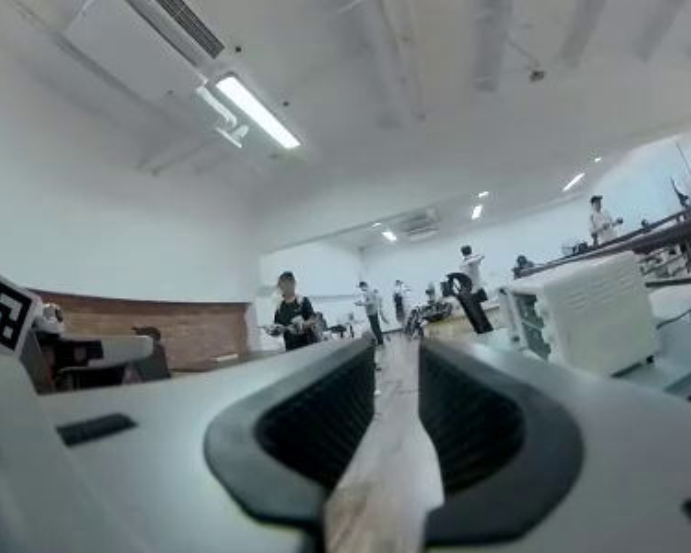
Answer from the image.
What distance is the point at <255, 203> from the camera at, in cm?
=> 425.0
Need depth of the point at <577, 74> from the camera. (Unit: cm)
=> 242.8
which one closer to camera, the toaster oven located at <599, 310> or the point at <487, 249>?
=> toaster oven located at <599, 310>
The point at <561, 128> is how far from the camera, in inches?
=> 103.9
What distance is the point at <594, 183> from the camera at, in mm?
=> 3945
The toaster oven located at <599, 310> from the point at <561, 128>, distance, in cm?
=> 376.4
